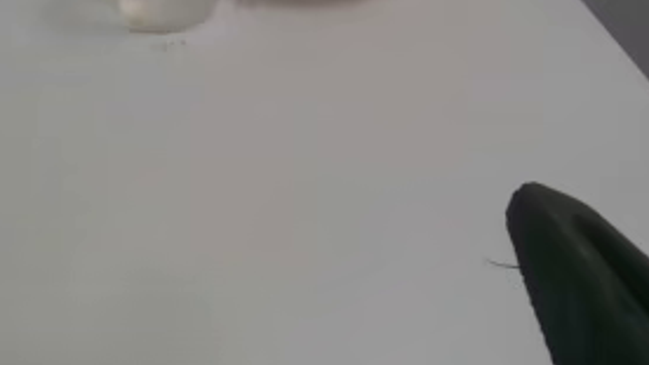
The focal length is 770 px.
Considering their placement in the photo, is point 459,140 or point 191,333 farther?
point 459,140

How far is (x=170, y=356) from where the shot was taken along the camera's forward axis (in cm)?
27.5

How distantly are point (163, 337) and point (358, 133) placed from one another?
0.173m

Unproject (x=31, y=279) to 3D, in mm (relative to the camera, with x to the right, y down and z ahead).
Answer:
(-118, 39, 294)

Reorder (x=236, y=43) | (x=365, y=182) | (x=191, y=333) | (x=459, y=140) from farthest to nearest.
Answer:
(x=236, y=43) → (x=459, y=140) → (x=365, y=182) → (x=191, y=333)

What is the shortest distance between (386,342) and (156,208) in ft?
0.388

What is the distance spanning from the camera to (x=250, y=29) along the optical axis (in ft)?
1.604

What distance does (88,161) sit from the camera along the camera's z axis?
0.361 meters

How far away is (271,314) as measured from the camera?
11.83 inches

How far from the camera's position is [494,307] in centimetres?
32.4

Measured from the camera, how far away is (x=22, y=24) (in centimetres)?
46.1

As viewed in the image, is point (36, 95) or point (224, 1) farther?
point (224, 1)

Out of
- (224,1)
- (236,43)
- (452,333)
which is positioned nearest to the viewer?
(452,333)

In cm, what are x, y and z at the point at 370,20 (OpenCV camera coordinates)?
(2.7, -10.5, 51.9)

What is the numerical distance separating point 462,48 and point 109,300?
0.297 meters

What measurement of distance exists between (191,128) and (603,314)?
0.313 m

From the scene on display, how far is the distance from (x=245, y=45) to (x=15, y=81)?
5.53 inches

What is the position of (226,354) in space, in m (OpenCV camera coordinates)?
(-0.036, 0.064, 0.281)

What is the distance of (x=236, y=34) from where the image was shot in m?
0.484

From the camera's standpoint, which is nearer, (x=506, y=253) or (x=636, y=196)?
(x=506, y=253)

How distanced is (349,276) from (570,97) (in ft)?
0.686

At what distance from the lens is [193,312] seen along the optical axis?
29.5 cm

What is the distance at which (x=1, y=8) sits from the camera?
18.69 inches
